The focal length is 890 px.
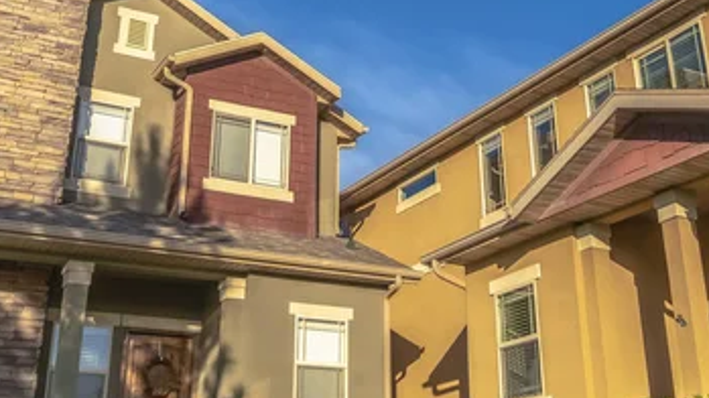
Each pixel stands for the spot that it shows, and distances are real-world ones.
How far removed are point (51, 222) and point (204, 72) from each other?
14.7 feet

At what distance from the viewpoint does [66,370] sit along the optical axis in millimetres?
12067

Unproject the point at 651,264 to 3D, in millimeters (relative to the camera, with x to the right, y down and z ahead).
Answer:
(4077, 912, 11983)

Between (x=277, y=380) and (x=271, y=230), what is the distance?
9.36 ft

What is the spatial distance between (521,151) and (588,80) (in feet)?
6.67

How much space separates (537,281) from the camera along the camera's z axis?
12.0m

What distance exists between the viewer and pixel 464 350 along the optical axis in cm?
1664

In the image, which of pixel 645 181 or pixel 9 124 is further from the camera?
pixel 9 124

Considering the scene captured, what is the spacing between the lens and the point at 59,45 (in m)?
14.7

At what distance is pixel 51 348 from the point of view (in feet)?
43.8

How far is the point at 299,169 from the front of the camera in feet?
52.5

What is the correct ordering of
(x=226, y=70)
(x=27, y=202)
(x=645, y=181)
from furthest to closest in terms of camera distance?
(x=226, y=70), (x=27, y=202), (x=645, y=181)

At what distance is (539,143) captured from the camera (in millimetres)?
16182

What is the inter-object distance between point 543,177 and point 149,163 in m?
7.10

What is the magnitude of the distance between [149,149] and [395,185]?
22.2 feet

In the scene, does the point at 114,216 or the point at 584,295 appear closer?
the point at 584,295

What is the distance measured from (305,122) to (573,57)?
500 cm

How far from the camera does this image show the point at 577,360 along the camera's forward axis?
432 inches

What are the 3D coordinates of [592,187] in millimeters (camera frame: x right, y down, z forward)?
(3011, -139, 11070)

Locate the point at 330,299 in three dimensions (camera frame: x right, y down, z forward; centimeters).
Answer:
(-37, 159, 1423)

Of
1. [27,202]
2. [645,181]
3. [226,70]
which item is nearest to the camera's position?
[645,181]

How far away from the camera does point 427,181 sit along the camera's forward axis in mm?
19401

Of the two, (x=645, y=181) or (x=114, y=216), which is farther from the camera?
(x=114, y=216)
